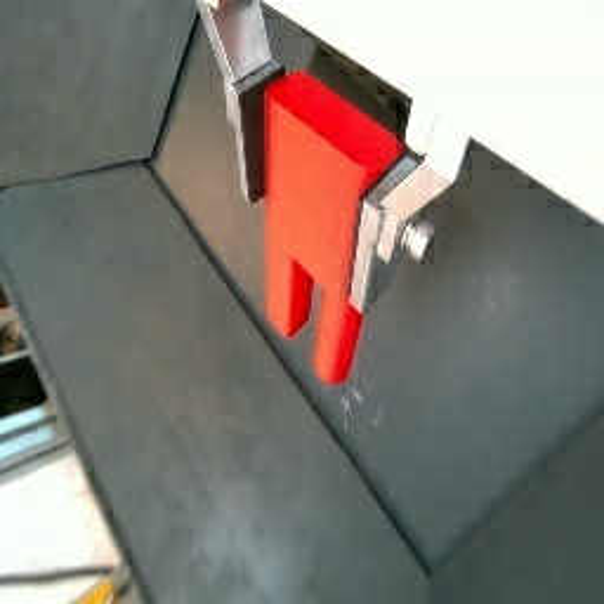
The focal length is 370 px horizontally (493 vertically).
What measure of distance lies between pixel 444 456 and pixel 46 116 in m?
0.559

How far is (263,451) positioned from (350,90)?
27.5 cm

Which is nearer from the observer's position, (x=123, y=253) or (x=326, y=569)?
(x=326, y=569)

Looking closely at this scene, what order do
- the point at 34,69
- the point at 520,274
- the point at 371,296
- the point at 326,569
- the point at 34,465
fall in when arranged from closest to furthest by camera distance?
the point at 371,296 → the point at 520,274 → the point at 326,569 → the point at 34,465 → the point at 34,69

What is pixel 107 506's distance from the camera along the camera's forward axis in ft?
1.196

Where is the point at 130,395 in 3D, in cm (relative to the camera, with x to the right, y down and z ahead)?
(-17.7, 7.6, 39.6)

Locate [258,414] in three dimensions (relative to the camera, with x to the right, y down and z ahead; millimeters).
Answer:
(-38, 88, 385)

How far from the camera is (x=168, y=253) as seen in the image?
458 millimetres

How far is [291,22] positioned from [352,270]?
31.6 centimetres

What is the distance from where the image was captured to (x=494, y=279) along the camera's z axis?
0.294m

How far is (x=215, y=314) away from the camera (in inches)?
16.78

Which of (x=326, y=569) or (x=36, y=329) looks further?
(x=36, y=329)

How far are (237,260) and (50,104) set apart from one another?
0.952 ft

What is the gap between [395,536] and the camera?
343mm

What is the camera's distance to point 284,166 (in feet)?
0.464

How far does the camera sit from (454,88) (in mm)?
74

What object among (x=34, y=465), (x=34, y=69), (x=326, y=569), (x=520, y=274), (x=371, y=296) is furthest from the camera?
(x=34, y=69)

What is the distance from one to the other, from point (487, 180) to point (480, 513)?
0.210 metres

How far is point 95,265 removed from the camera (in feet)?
1.491

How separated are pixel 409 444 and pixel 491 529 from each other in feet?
0.264

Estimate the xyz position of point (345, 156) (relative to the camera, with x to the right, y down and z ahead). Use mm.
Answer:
(16, -35, 118)

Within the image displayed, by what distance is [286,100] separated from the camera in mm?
130

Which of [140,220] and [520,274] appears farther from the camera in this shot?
[140,220]
